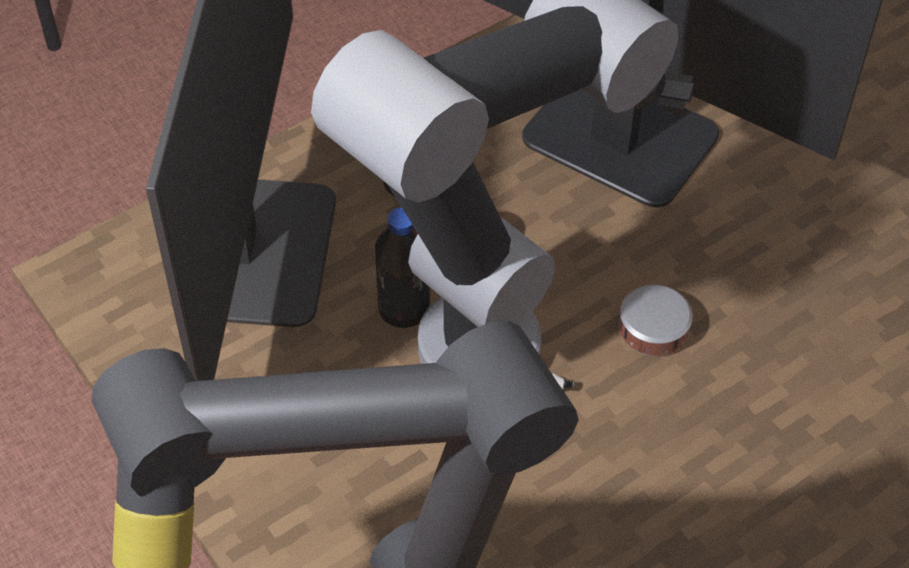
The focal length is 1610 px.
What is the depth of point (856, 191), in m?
2.05
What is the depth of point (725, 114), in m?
2.13
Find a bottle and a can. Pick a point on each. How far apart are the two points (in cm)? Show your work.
Bottle: at (398, 275), depth ~ 183.7 cm
Can: at (655, 320), depth ~ 188.4 cm
Offset across the image ~ 30.4 cm
Depth offset = 188.4 - 183.7 = 4.7 cm
Straight-line distance = sqrt(offset across the image**2 + depth offset**2) = sqrt(30.4**2 + 4.7**2) = 30.8 cm
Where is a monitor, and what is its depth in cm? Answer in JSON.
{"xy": [223, 184], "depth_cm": 171.4}
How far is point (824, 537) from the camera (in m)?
1.75
